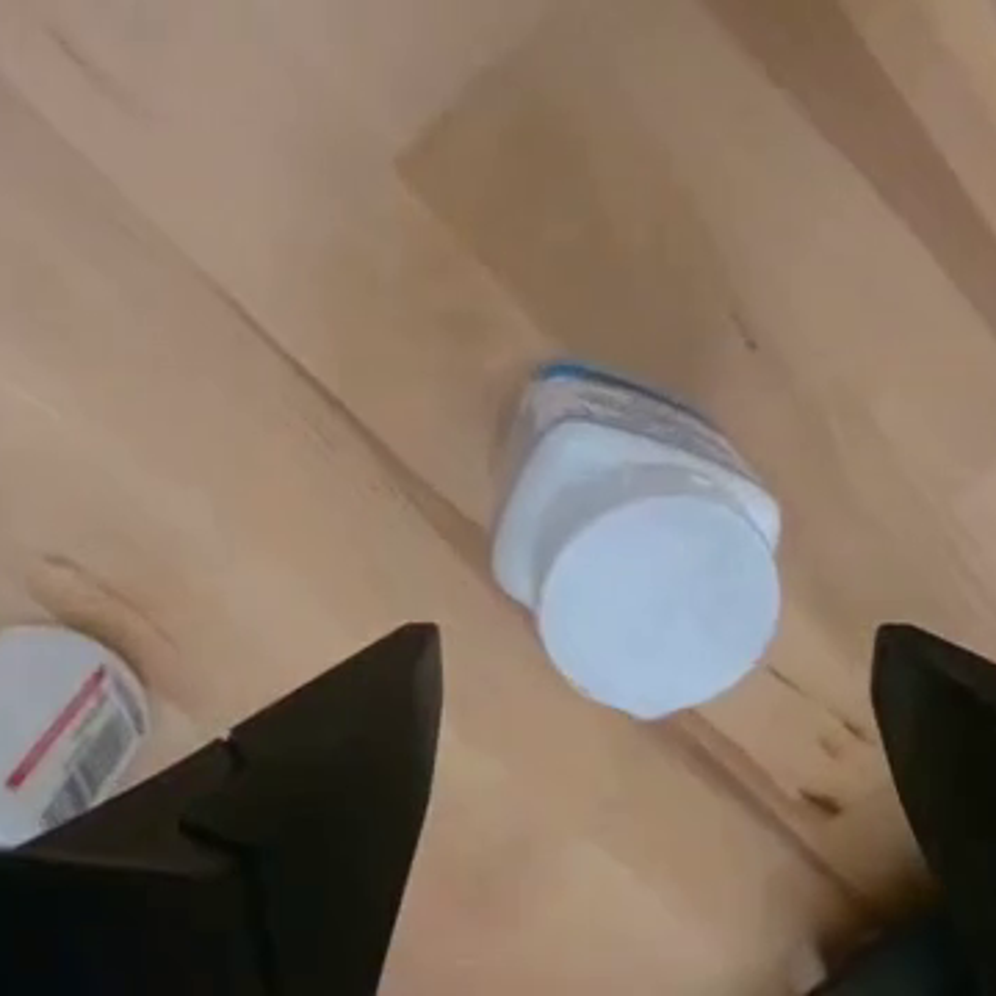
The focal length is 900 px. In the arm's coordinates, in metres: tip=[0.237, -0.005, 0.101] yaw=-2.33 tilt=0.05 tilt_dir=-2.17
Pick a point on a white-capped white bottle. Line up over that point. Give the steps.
White-capped white bottle: pixel (634, 563)
Spot straight below the gripper: (640, 560)
Gap right in the image: about -0.001 m
Gap up in the image: about -0.001 m
Image right, in the arm's axes = (cos(yaw), sin(yaw)) = (cos(-2.33), sin(-2.33)) = (-0.688, -0.725)
Image up, in the arm's axes = (-sin(yaw), cos(yaw)) = (0.725, -0.688)
Move = gap right * image right + gap up * image up = -0.001 * (-0.688, -0.725) + (-0.001) * (0.725, -0.688) = (0.000, 0.001) m
Target = tip + move = (0.237, -0.005) + (0.000, 0.001) = (0.237, -0.004) m
Distance to move = sqrt(0.000^2 + 0.001^2) = 0.001 m
Already lined up (within 0.02 m)? 0.001 < 0.02, so yes
